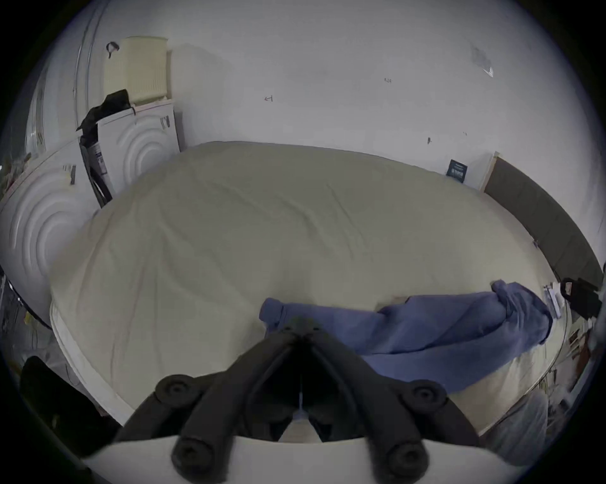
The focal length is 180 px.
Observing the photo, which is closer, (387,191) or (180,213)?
(180,213)

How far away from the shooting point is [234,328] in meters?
0.20

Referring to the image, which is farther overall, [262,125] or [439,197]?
[262,125]

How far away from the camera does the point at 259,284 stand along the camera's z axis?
0.804ft

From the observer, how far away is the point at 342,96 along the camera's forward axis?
74.5 cm

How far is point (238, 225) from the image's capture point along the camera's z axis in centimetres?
33.2

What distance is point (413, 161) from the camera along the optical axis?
92.0 centimetres

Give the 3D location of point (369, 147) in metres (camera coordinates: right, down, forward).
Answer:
(0.393, -0.558, 0.918)

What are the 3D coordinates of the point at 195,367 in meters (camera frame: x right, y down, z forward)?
(-0.126, 0.148, 0.152)

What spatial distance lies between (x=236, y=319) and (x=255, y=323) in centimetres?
2.7

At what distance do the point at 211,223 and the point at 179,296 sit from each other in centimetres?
16.6

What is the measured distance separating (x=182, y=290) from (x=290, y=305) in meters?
0.16

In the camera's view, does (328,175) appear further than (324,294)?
Yes

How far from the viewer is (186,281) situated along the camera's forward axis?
23.4cm

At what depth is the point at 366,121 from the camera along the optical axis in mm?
822

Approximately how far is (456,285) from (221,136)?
1308 mm

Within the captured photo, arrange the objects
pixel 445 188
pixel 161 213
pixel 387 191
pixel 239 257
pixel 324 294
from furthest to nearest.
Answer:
pixel 445 188 → pixel 387 191 → pixel 161 213 → pixel 239 257 → pixel 324 294

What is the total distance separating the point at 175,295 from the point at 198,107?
1209 mm

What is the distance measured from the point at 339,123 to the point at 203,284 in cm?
101.5

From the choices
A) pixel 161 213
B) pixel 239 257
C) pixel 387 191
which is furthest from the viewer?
pixel 387 191

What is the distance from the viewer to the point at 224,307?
0.21 metres

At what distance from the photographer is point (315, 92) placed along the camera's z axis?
747 mm

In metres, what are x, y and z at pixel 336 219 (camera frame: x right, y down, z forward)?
(0.070, -0.046, 0.366)
